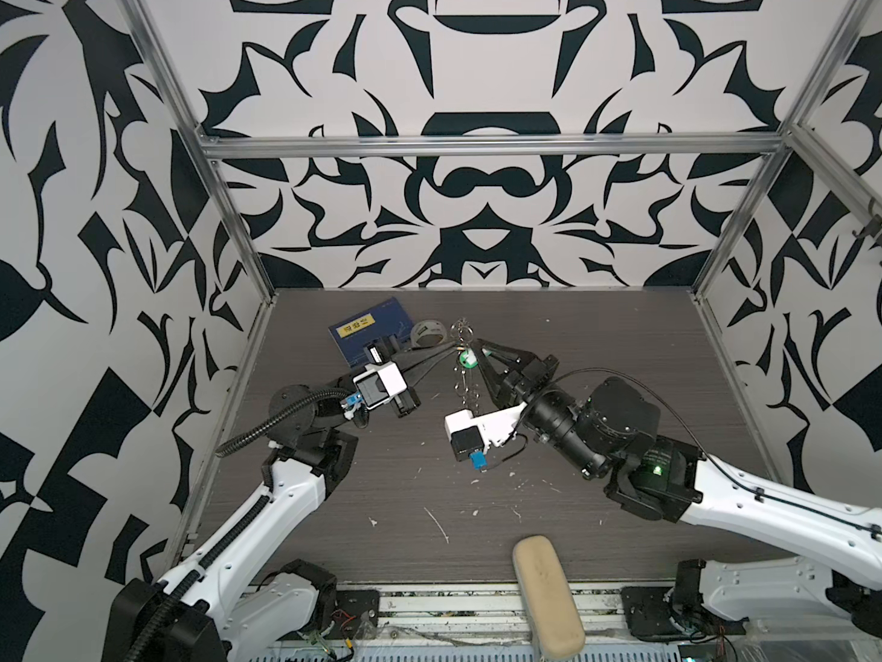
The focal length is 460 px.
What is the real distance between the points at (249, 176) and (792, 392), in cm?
124.5
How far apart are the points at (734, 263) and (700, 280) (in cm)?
11.0
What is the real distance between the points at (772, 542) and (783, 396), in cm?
63.0
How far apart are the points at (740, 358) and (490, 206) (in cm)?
71.4
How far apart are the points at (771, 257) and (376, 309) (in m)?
0.921
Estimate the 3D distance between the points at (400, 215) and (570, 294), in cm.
50.6
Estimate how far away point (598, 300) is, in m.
1.228
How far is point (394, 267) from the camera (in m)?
1.219
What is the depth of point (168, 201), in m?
0.872
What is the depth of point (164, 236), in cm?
84.6
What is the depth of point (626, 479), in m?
0.469
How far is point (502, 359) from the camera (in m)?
0.564
